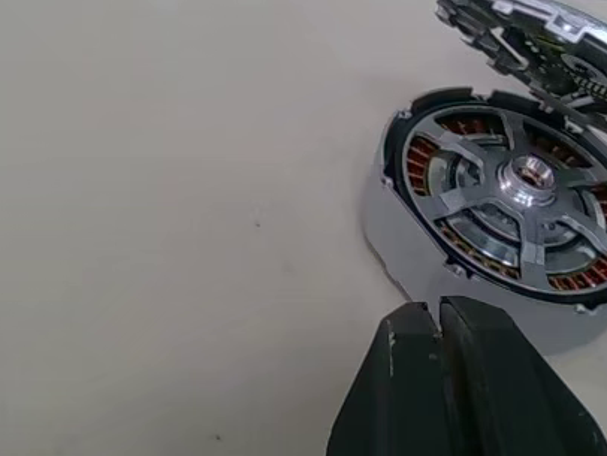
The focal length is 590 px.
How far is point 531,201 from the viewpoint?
16.9 cm

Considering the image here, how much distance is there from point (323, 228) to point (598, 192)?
0.088m

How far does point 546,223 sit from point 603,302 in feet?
0.090

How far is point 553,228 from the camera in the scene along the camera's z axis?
166 mm

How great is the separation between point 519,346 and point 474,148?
0.117 metres

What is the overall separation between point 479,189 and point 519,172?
0.017 m

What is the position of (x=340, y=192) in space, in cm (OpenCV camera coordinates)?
(1.3, -1.2, 20.0)

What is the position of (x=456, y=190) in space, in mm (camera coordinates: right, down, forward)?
(44, -11, 169)

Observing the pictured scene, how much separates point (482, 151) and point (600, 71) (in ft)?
0.137

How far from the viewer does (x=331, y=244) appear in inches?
7.34

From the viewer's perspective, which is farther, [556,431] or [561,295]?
[561,295]

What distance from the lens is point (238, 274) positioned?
0.170 metres

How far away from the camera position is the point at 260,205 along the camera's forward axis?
0.188 metres

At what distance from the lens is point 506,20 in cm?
15.6

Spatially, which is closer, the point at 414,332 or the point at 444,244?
the point at 414,332

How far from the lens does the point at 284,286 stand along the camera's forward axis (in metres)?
0.172

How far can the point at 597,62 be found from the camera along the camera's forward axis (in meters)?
0.147

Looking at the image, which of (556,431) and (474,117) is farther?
(474,117)

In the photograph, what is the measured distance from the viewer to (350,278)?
0.180 m

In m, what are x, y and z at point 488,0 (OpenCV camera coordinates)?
(0.049, -0.061, 0.156)

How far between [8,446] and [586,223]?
159mm
